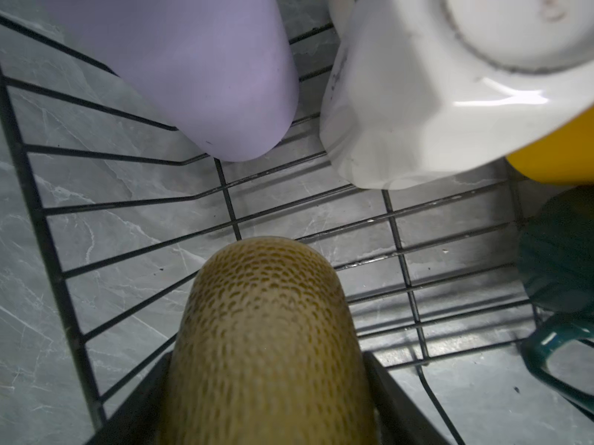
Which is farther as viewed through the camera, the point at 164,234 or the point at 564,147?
the point at 164,234

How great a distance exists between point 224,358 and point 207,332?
10mm

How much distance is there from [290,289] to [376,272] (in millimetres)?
139

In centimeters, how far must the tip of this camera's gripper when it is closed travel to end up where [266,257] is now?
3.9

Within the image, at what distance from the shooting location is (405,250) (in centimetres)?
20.5

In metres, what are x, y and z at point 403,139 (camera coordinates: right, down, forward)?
(0.035, -0.026, 0.087)

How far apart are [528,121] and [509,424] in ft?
0.819

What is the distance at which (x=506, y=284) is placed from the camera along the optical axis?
0.680ft

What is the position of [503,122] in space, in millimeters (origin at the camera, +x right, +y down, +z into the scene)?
(53, -24, 72)

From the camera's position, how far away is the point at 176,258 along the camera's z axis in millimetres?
209

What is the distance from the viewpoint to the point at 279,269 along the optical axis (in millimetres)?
90

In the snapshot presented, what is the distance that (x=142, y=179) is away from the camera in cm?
20.5

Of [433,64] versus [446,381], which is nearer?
[433,64]

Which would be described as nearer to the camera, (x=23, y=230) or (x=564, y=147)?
(x=564, y=147)

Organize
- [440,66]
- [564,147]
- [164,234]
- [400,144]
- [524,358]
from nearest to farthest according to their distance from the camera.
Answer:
1. [440,66]
2. [400,144]
3. [564,147]
4. [524,358]
5. [164,234]

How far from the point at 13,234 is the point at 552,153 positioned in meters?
0.411

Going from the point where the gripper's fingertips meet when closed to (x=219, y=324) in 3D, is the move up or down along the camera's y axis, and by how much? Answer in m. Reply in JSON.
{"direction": "up", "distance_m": 0.022}

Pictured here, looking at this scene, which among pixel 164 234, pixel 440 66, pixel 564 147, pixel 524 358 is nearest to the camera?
pixel 440 66

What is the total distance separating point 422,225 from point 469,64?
0.155 m

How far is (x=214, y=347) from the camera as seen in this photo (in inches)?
2.82

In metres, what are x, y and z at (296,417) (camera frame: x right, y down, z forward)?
(0.000, 0.048, 0.066)

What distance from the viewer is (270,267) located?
9.0 cm

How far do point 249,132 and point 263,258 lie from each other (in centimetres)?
7.5

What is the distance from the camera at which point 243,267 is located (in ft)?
0.292

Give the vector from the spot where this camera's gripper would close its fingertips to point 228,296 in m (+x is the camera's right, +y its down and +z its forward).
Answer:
(-0.012, -0.029, -0.011)

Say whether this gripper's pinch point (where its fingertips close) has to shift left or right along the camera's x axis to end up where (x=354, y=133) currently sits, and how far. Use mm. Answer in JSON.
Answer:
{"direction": "right", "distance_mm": 35}

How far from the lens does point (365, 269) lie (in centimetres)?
20.7
